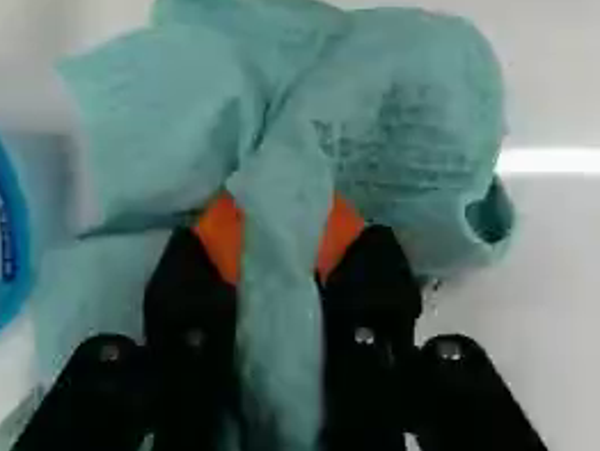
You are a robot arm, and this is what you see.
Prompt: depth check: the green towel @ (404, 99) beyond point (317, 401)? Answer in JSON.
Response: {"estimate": true}

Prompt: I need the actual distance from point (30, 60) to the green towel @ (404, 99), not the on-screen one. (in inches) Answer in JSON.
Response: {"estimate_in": 6.8}

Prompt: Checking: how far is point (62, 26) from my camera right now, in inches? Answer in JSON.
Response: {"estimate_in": 9.1}

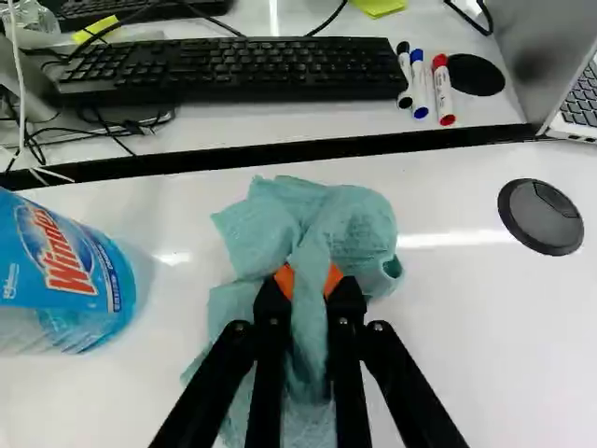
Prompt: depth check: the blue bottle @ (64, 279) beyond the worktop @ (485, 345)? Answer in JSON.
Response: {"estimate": false}

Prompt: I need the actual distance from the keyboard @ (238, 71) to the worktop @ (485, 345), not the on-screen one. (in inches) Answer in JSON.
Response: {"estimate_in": 15.0}

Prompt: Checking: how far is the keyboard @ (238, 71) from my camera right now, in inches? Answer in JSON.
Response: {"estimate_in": 10.5}

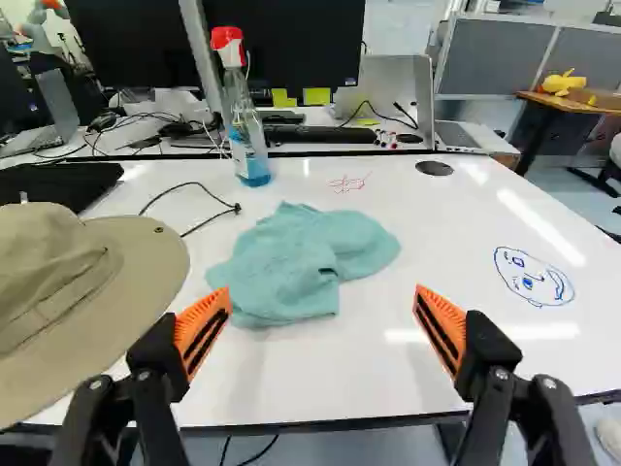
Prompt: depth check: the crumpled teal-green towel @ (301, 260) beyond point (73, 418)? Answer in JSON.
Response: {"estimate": true}

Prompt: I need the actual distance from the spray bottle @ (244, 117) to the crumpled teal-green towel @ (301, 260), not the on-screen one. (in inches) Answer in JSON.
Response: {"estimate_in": 12.4}

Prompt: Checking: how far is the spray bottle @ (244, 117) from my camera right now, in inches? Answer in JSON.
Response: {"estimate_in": 17.0}

